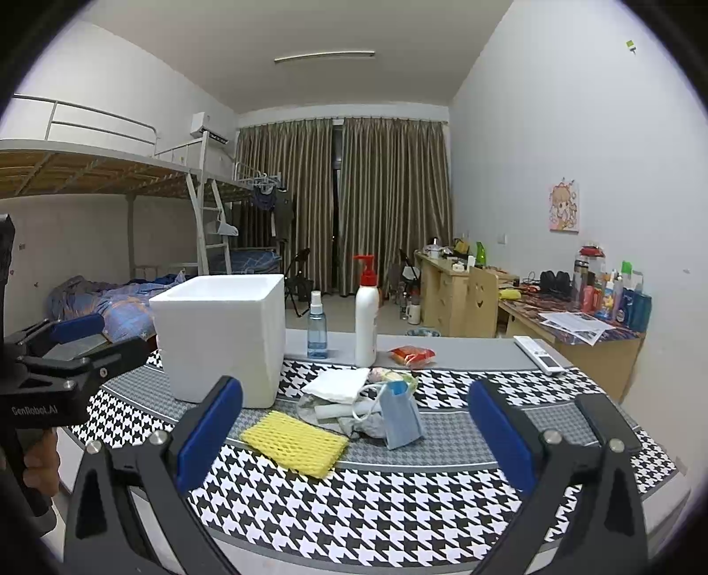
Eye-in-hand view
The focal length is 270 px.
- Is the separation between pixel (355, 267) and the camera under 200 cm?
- Nope
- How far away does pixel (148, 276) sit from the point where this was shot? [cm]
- Close to 212.5 cm.
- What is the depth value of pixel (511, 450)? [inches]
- Approximately 2.7 in.
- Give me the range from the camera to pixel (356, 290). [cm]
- Its depth is about 400.3 cm.
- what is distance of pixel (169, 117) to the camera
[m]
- Maybe 2.027 m.
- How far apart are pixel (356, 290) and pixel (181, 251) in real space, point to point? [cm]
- Somewhere around 250.7 cm.
